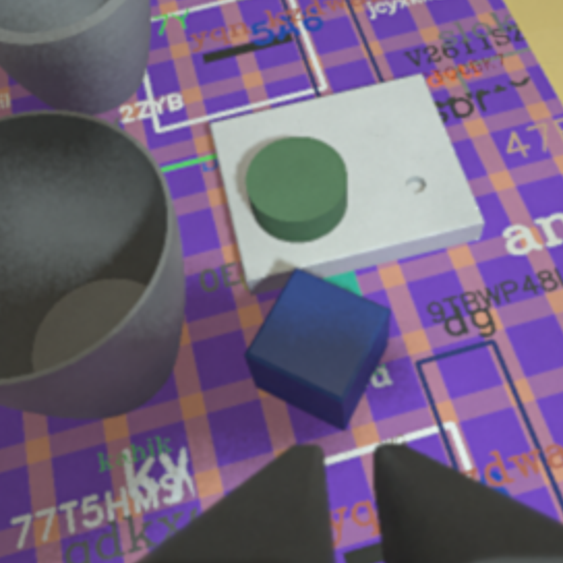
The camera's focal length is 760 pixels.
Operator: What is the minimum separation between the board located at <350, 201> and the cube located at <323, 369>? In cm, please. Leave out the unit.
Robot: 0.9
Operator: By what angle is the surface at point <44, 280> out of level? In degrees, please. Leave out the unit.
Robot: 75
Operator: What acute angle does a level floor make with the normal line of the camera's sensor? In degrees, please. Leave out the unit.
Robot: 63
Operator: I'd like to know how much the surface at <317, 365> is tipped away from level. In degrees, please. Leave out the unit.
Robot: 0
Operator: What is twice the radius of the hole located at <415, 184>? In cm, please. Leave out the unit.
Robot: 0.7
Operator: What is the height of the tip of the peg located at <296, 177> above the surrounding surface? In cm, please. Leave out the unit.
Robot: 1.3
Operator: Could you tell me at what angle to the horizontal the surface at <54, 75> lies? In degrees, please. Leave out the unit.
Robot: 81
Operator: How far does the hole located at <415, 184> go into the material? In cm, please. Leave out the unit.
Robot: 0.4
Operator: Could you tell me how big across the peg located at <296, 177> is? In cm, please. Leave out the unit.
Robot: 3.1
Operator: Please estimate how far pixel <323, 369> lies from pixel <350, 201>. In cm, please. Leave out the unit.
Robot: 6.6
